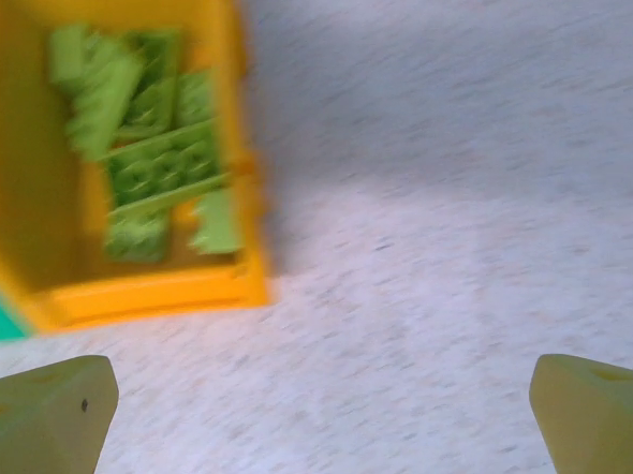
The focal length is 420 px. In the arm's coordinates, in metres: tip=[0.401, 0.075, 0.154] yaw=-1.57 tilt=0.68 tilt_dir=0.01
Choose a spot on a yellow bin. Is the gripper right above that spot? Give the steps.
Yellow bin: at (39, 211)
Going straight down, the gripper lands at: (324, 340)
Offset right in the picture ≈ -0.140 m
Offset up in the picture ≈ 0.064 m
Picture right, in the arm's axes = (cos(yaw), sin(yaw)) = (cos(-1.57), sin(-1.57)) = (0.001, -1.000)
Picture up, in the arm's axes = (-sin(yaw), cos(yaw)) = (1.000, 0.001)
Move = offset right * picture right + offset up * picture up = -0.140 * (0.001, -1.000) + 0.064 * (1.000, 0.001) = (0.064, 0.140) m
Target = tip + move = (0.401, 0.075) + (0.064, 0.140) = (0.465, 0.215) m
Length of the move = sqrt(0.064^2 + 0.140^2) = 0.154 m
Lined up (within 0.02 m)? 0.154 >= 0.02, so no
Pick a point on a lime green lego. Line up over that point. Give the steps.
Lime green lego: at (218, 237)
Going straight down, the gripper lands at: (324, 340)
Offset right in the picture ≈ -0.053 m
Offset up in the picture ≈ 0.052 m
Picture right, in the arm's axes = (cos(yaw), sin(yaw)) = (cos(-1.57), sin(-1.57)) = (0.001, -1.000)
Picture up, in the arm's axes = (-sin(yaw), cos(yaw)) = (1.000, 0.001)
Move = offset right * picture right + offset up * picture up = -0.053 * (0.001, -1.000) + 0.052 * (1.000, 0.001) = (0.052, 0.053) m
Target = tip + move = (0.401, 0.075) + (0.052, 0.053) = (0.453, 0.128) m
Length of the move = sqrt(0.052^2 + 0.053^2) = 0.074 m
Lined up before the move (within 0.02 m)? 0.074 >= 0.02, so no
